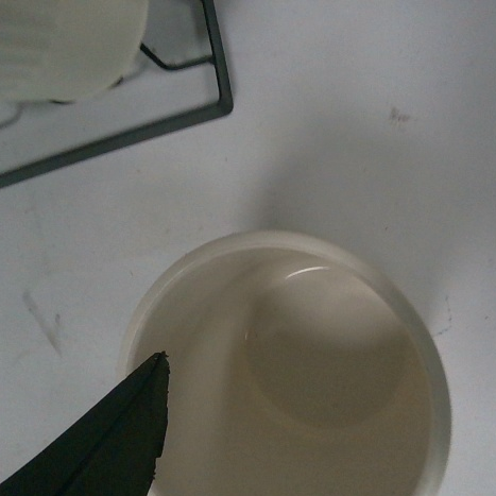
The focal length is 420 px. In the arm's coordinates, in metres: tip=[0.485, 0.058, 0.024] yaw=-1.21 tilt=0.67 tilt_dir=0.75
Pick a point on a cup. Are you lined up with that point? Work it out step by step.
Cup: pixel (308, 397)
Where the gripper would land if lowered straight down: (364, 328)
Offset right in the image ≈ -0.025 m
Offset up in the image ≈ -0.033 m
Image right, in the arm's axes = (cos(yaw), sin(yaw)) = (cos(-1.21), sin(-1.21)) = (0.353, -0.936)
Image up, in the arm's axes = (-sin(yaw), cos(yaw)) = (0.936, 0.353)
Move = offset right * image right + offset up * image up = -0.025 * (0.353, -0.936) + (-0.033) * (0.936, 0.353) = (-0.040, 0.012) m
New position = tip + move = (0.485, 0.058) + (-0.040, 0.012) = (0.445, 0.070) m
Length of the move = sqrt((-0.040)^2 + 0.012^2) = 0.042 m
Lined up (within 0.02 m)? 0.042 >= 0.02, so no
